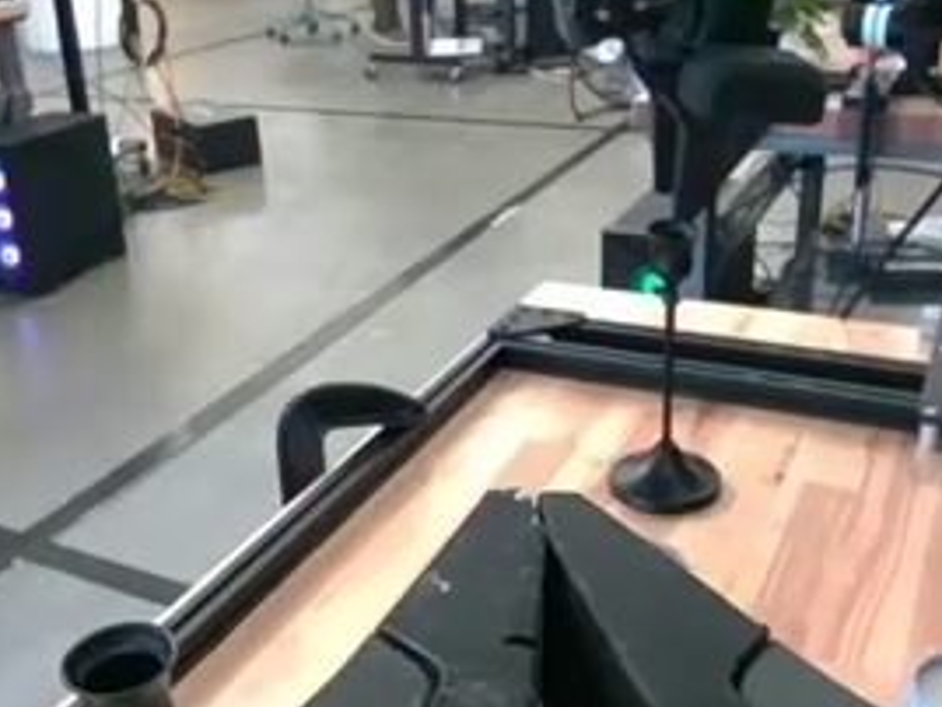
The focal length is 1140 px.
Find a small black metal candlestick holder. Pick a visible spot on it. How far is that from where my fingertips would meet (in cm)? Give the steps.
Where the fingertips would meet: pixel (542, 568), depth ~ 11.0 cm
Small black metal candlestick holder: pixel (124, 656), depth ~ 33.1 cm
Forward = object depth - fingertip depth = 33.1 - 11.0 = 22.1 cm
Right of the fingertips ~ -10.2 cm
Down from the fingertips ~ 6.5 cm
Straight-line distance = sqrt(forward**2 + right**2 + down**2) = sqrt(22.1**2 + (-10.2)**2 + 6.5**2) = 25.2 cm
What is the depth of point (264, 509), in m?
2.46
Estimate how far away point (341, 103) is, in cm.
560.8
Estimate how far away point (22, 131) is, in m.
3.79
